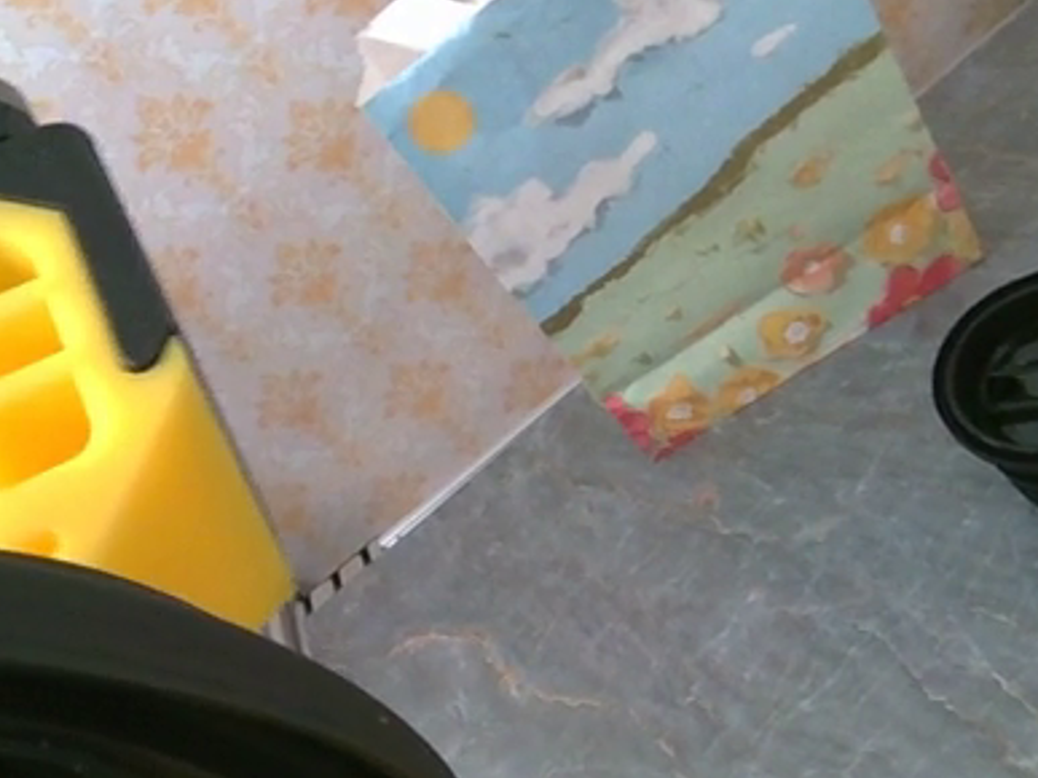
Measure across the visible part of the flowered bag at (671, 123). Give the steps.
True size: about 20.7 cm
Edges: (473, 243), (871, 4)
Size in pixels = sqrt((871 - 473)^2 + (243 - 4)^2) = 464 px
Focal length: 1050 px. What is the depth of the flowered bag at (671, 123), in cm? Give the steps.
Distance = focal length * true size / size in pixels = 1050 * 20.7 / 464 = 46.8 cm
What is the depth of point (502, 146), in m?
0.487
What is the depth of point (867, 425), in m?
0.535
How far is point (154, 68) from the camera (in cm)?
62.7
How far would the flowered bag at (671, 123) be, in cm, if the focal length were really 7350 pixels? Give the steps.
Distance = focal length * true size / size in pixels = 7350 * 20.7 / 464 = 327.9 cm
